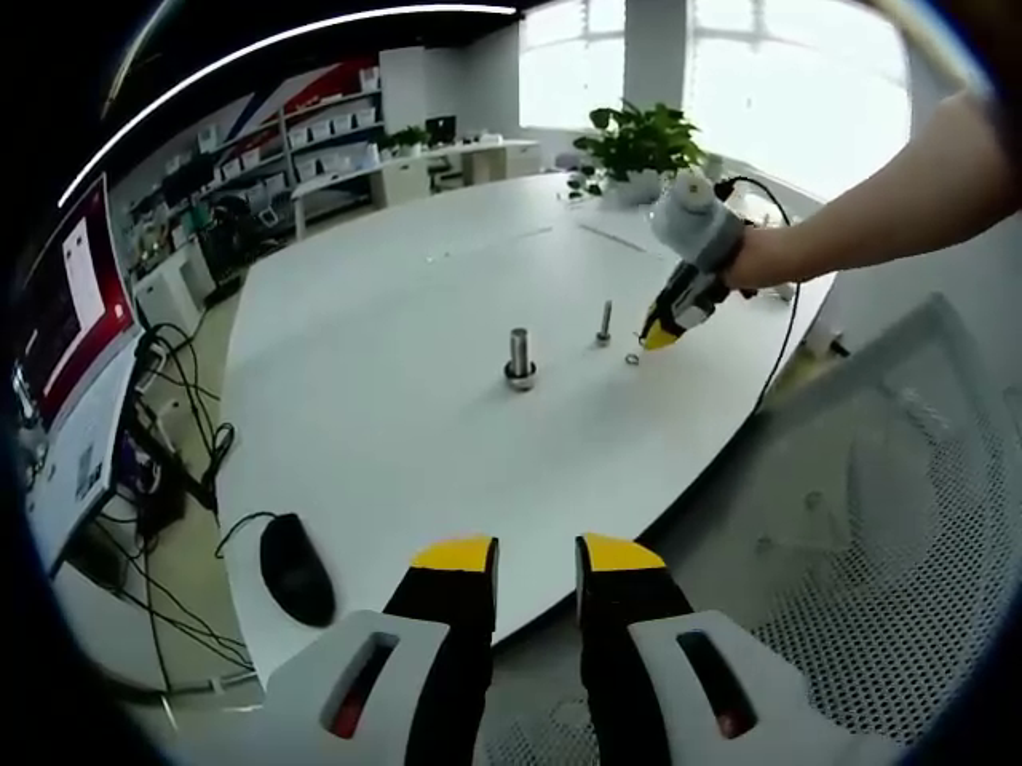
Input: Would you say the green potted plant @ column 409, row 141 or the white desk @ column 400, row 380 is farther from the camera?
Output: the green potted plant
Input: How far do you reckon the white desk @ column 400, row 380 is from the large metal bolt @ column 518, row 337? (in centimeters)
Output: approximately 16.0 cm
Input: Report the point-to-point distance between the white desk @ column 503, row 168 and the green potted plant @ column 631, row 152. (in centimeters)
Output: approximately 255.1 cm
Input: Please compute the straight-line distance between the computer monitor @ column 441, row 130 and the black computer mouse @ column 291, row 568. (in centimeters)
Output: approximately 406.8 cm
